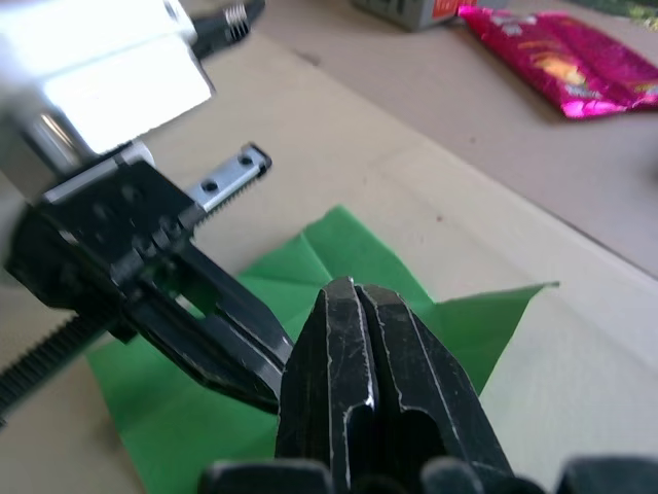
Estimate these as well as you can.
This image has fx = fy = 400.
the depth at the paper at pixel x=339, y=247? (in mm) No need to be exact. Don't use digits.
two hundred four millimetres
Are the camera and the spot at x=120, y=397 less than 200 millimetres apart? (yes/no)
yes
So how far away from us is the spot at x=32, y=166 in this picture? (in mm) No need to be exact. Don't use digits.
ninety-two millimetres
